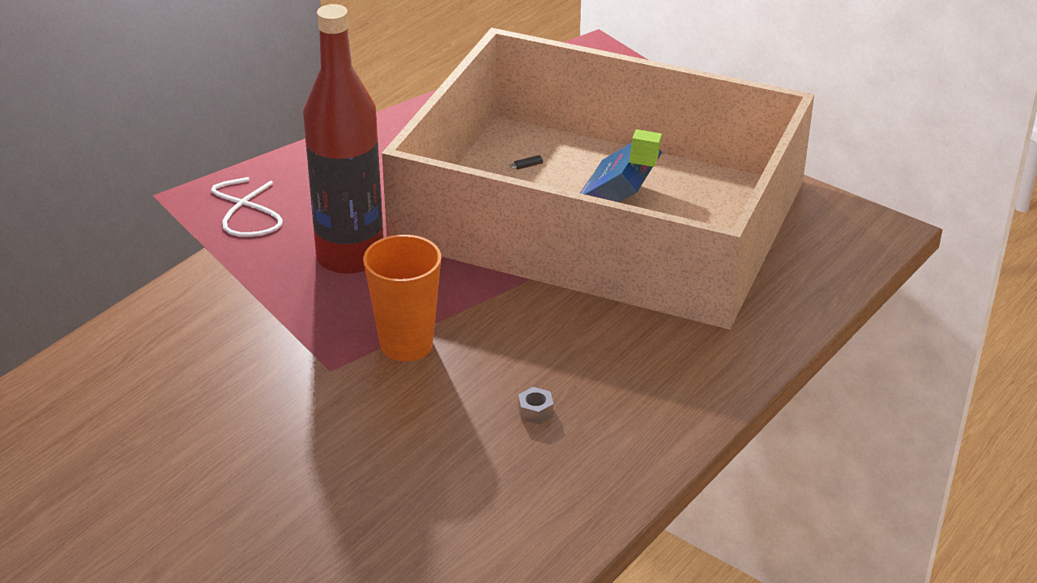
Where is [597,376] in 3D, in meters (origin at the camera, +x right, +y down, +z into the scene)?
(0.080, 0.087, 1.672)

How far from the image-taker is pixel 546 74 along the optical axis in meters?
1.993

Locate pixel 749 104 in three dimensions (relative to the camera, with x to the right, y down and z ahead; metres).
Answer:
(0.267, -0.217, 1.906)

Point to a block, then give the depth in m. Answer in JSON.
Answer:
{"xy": [645, 147], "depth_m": 1.833}

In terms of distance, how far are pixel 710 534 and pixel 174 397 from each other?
50.51 inches

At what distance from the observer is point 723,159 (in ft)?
6.446

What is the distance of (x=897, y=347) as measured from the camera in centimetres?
225.7

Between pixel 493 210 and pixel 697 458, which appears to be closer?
pixel 697 458

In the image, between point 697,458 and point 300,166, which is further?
point 300,166

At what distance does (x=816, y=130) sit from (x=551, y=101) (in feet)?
1.248

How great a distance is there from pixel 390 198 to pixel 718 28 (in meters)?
0.599

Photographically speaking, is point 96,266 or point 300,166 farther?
point 96,266

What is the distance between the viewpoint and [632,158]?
1841mm

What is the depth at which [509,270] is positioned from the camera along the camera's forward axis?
1.804m

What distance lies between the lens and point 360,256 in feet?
5.894

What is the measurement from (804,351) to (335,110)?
54.3cm

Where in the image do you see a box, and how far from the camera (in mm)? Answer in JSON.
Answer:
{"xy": [616, 176], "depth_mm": 1837}

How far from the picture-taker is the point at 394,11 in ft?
13.796

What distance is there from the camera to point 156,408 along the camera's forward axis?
1632 millimetres
